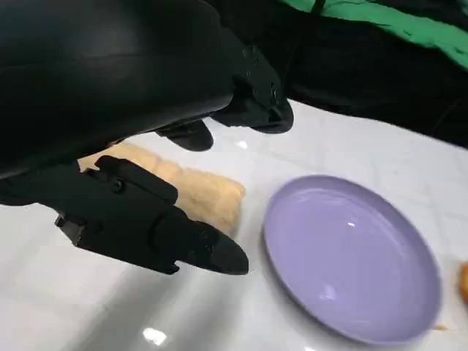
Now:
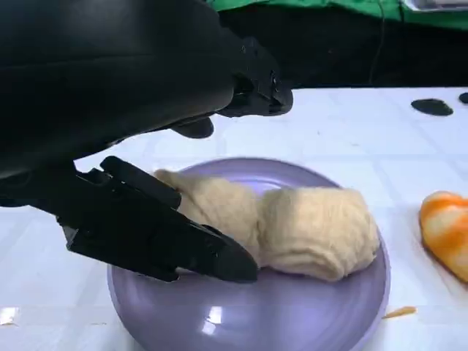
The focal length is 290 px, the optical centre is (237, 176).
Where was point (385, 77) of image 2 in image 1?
[452, 127]
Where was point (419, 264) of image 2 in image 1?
[454, 302]
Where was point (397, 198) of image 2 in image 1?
[448, 249]
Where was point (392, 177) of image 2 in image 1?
[447, 231]
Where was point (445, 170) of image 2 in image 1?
out of view
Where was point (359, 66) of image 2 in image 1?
[433, 110]
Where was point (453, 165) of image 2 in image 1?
out of view
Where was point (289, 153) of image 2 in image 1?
[373, 183]
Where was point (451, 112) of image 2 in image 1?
out of view
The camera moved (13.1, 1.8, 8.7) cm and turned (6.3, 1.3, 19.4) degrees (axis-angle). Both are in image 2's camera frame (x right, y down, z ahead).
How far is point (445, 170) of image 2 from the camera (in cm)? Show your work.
In image 1: out of view, so can't triangulate
Depth by eye ≈ 31.3 cm
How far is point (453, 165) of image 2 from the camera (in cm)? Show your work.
In image 1: out of view, so can't triangulate
Depth by eye ≈ 32.2 cm
